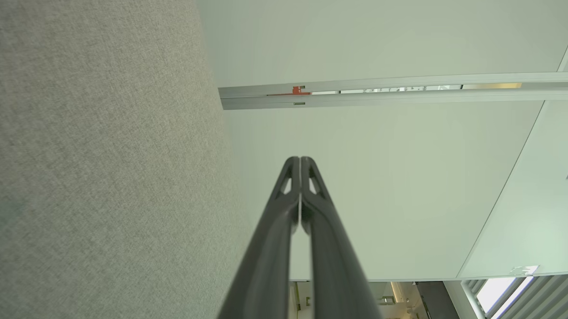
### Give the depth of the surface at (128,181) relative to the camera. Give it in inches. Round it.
I'd estimate 7 in.

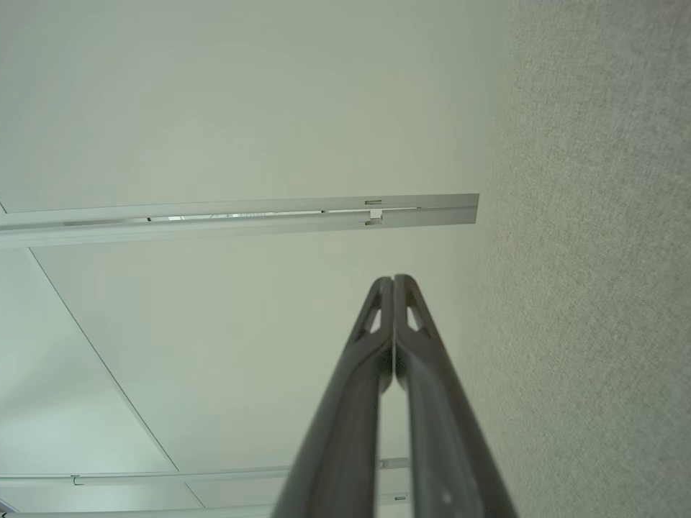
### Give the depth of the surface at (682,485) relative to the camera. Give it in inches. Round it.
I'd estimate 5 in.

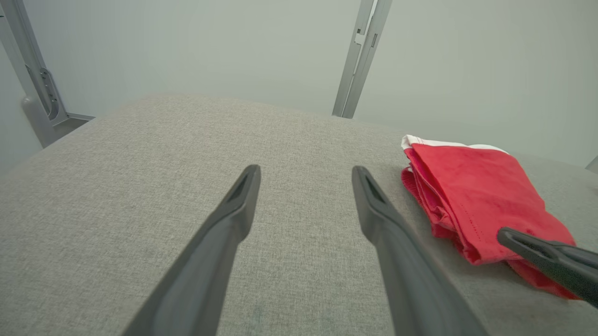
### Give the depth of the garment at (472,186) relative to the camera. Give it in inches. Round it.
I'd estimate 9 in.

